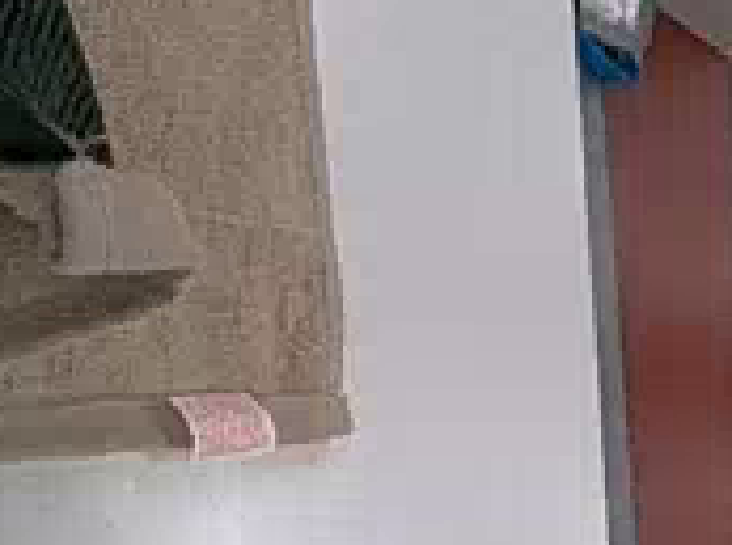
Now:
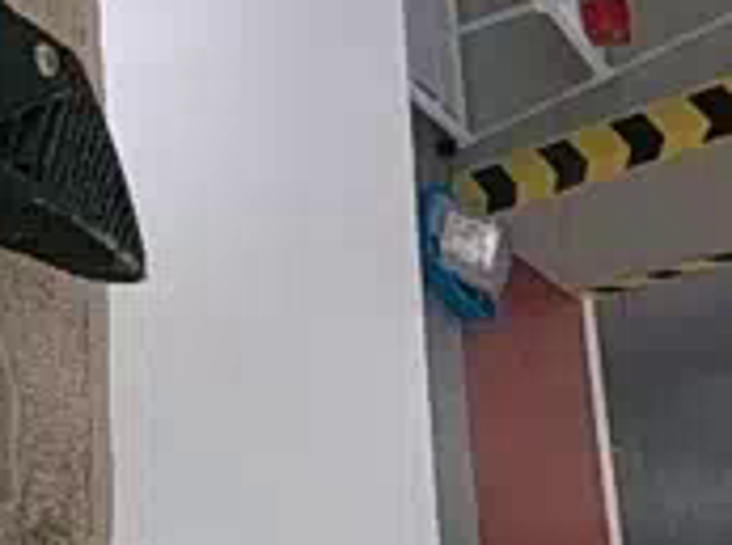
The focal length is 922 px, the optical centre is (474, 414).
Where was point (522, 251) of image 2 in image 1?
[668, 6]
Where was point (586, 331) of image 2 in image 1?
out of view
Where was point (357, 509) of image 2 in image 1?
[525, 304]
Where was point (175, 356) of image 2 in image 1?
[375, 180]
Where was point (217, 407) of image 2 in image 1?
[411, 222]
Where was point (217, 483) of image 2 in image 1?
[414, 288]
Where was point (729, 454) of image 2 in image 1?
out of view
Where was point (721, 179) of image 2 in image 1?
out of view
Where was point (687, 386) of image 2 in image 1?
out of view
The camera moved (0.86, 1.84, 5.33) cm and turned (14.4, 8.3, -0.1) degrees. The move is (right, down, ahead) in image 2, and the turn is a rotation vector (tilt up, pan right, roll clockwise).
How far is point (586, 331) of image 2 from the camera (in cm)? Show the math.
Same point in image 1: out of view, so can't triangulate
Depth by eye ≈ 311.7 cm
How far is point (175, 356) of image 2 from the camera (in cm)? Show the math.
Same point in image 1: (375, 180)
Lens distortion: small
With the camera's turn undone = (375, 180) rotated by (-14.4, -8.3, 0.1) degrees = (242, 414)
Parallax in x = 242 − 175 = 67 px
Pixels from centre = 242 − 474 = -232 px
Depth = (focal length × move right − pixels from centre × move ahead) ÷ parallax = (922 × 0.86 − (-232) × 5.33) ÷ 67 = (792.92 − (-1236.56)) ÷ 67 = 2029.48 ÷ 67 = 30.3 cm
